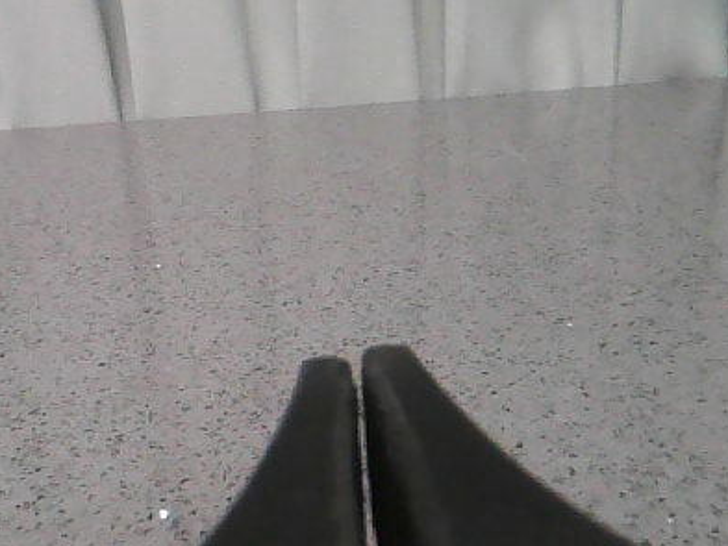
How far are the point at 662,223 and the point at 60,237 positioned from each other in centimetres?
32.7

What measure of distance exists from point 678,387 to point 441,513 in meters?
0.281

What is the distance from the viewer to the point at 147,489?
30.3cm

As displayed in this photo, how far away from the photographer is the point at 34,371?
37.5 cm

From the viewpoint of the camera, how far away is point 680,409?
32.6 cm

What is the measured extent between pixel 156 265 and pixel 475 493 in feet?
1.330

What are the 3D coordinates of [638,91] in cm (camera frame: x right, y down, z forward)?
(21.7, -14.5, 74.0)

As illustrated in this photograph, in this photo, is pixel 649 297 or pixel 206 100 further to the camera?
pixel 206 100

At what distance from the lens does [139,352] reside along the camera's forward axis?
387 mm

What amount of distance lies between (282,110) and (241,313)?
13.13 inches

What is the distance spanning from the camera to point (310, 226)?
0.502 metres

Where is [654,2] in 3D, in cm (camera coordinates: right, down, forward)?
(23.2, -21.7, 74.0)

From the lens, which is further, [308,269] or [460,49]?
[460,49]

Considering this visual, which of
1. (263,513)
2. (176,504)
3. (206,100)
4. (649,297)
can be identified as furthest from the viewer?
(206,100)

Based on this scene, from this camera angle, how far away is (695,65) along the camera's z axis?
0.768 m

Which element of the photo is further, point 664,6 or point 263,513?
point 664,6

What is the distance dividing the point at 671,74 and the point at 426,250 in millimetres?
410

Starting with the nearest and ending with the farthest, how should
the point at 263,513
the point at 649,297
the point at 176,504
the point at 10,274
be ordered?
the point at 263,513 < the point at 176,504 < the point at 649,297 < the point at 10,274

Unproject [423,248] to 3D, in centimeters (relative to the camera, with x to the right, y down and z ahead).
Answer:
(3.0, -1.2, 46.1)

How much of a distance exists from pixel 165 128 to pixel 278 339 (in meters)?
0.372

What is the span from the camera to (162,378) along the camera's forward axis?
36.7 centimetres

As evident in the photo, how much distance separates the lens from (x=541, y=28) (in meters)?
0.753

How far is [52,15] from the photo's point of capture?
665mm
